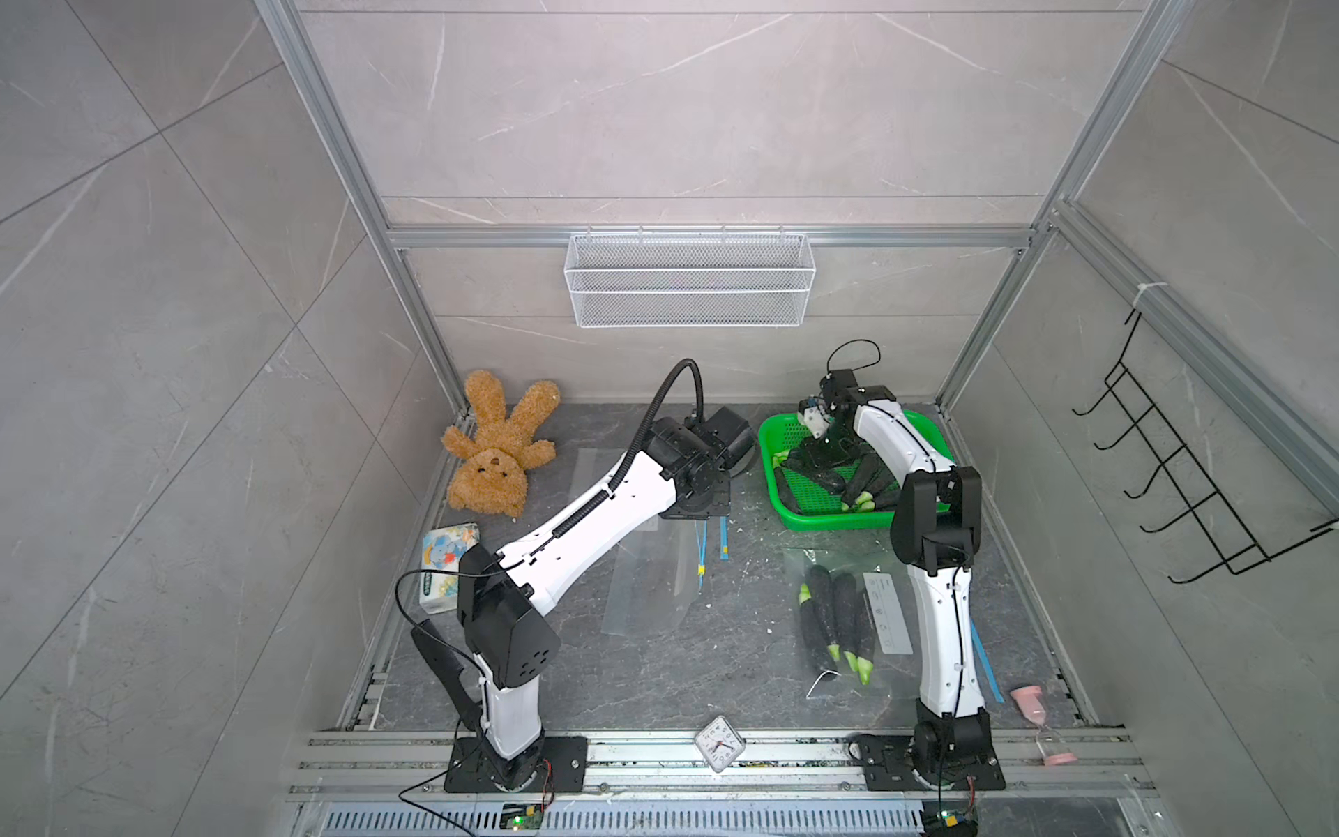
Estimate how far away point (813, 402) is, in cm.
101.0
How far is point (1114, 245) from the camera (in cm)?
78.6
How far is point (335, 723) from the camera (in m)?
0.834
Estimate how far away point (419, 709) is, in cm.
80.4
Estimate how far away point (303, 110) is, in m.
0.761
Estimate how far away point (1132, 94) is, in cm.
75.6
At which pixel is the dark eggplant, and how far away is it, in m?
(864, 638), 0.847 m
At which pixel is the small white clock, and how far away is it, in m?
(720, 744), 0.754 m
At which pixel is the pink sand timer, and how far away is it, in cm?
(1053, 750), 75.6 cm
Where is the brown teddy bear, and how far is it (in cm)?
(496, 457), 99.1 cm
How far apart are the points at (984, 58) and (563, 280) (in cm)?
72.2
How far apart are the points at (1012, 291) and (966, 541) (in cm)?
63.3
